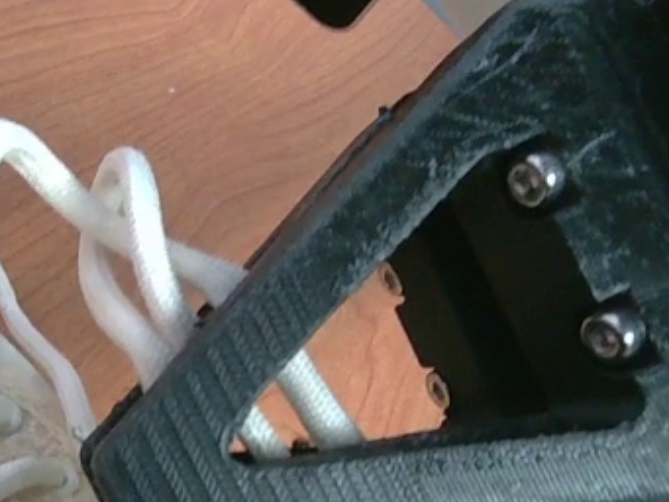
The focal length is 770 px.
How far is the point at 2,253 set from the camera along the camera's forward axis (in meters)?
0.214

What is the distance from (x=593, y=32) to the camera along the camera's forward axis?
3.97 inches

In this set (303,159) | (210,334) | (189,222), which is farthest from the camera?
(303,159)

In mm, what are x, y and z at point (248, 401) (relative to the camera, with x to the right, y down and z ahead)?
(-10, 18, 91)

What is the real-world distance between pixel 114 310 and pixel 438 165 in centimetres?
4.5

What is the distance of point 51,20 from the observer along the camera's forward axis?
11.32 inches

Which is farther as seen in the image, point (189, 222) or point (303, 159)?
point (303, 159)

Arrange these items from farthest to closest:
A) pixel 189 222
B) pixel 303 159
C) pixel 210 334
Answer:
pixel 303 159, pixel 189 222, pixel 210 334

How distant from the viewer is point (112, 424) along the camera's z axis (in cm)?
9.1

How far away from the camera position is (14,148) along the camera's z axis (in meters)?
0.097

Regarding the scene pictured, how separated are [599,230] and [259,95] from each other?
0.267 m

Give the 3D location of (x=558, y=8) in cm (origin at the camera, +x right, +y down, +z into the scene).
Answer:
(2.6, -2.9, 10.0)

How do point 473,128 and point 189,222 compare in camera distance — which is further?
point 189,222

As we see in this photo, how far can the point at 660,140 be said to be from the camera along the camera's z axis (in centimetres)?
10.1

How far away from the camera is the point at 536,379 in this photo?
11.2 cm

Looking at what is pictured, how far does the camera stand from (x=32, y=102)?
0.842 ft

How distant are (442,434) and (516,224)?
0.029 m

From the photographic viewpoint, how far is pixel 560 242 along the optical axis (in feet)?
0.326

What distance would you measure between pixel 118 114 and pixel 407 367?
0.481 ft

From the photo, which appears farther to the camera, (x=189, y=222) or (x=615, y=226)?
(x=189, y=222)

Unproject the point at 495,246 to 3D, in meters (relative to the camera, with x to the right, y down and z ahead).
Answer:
(0.021, 0.000, 0.109)

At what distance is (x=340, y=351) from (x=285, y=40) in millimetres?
178

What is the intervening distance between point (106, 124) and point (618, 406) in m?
0.220
